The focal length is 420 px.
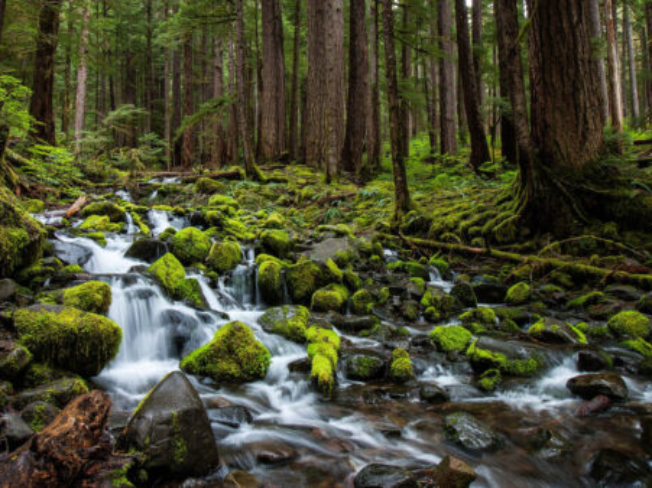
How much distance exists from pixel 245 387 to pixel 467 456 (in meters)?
2.24

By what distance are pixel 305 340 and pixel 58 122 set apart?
4138 centimetres

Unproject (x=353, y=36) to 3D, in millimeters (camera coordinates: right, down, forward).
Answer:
(923, -7119, 14495)

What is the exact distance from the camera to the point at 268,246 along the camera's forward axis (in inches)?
327

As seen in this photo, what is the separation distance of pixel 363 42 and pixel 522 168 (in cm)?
884

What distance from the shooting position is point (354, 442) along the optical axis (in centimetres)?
362

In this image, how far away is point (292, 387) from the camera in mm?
4491

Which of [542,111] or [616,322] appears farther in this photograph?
[542,111]

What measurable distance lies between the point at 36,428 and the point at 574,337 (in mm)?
5607

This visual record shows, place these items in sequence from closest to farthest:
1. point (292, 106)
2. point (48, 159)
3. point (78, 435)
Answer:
point (78, 435), point (48, 159), point (292, 106)

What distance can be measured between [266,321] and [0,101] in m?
5.15

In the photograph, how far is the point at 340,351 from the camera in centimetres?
523

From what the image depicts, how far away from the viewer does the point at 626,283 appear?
6.44 m

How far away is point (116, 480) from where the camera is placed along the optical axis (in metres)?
2.39

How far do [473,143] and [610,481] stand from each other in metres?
11.9

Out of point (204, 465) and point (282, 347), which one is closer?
point (204, 465)

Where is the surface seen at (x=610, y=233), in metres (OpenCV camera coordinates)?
(4.77, -0.18, 7.22)

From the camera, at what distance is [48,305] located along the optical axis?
13.2 ft

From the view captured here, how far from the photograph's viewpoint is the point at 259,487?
290 cm

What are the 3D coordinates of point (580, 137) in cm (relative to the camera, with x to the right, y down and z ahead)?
(444, -186, 751)

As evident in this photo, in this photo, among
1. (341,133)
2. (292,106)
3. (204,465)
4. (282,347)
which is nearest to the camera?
(204,465)

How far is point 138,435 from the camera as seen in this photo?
8.63 ft
